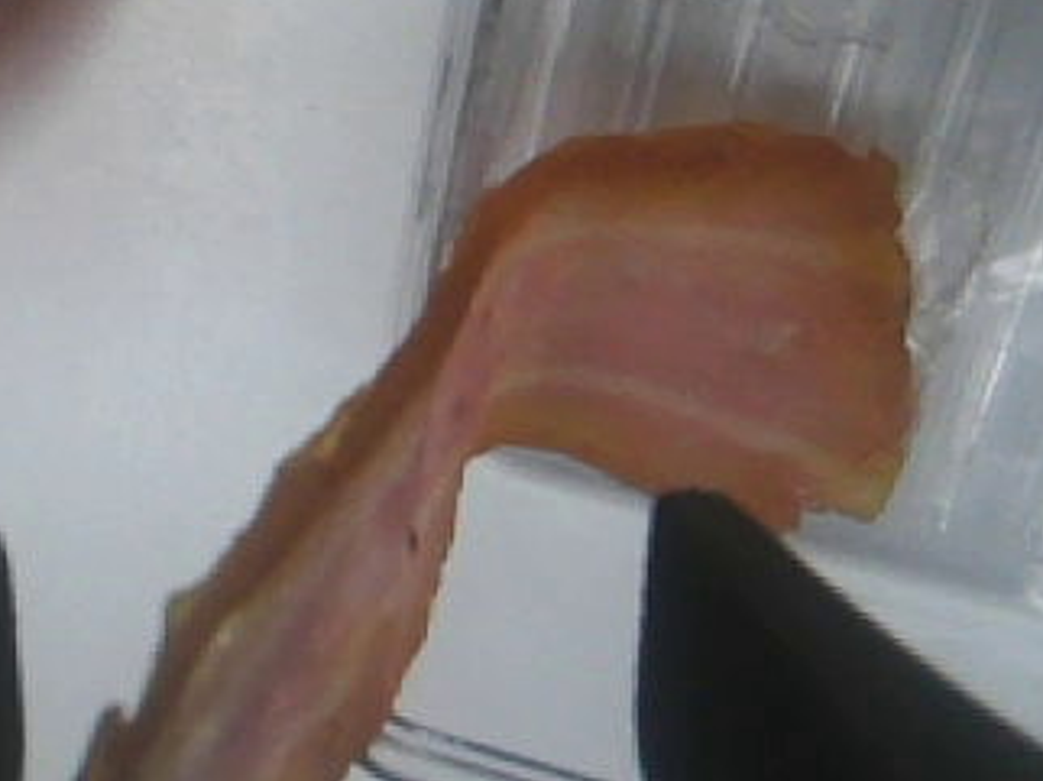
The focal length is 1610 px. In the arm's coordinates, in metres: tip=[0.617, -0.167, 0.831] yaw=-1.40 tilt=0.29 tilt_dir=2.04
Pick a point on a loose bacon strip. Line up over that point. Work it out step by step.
Loose bacon strip: at (639, 345)
Going straight down, the gripper lands at: (301, 628)
Offset right in the image ≈ 0.021 m
Offset up in the image ≈ -0.010 m (measured in the arm's xy plane; from this camera angle, the point appears above the landing spot)
Image right, in the arm's axes = (cos(yaw), sin(yaw)) = (cos(-1.40), sin(-1.40)) = (0.170, -0.985)
Image up, in the arm's axes = (-sin(yaw), cos(yaw)) = (0.985, 0.170)
Move = offset right × image right + offset up × image up = 0.021 × (0.170, -0.985) + (-0.010) × (0.985, 0.170) = (-0.006, -0.022) m
New position = tip + move = (0.617, -0.167) + (-0.006, -0.022) = (0.611, -0.189) m
Distance to move = √((-0.006)² + (-0.022)²) = 0.023 m
Already lined up (within 0.02 m)? 0.023 ≥ 0.02, so no
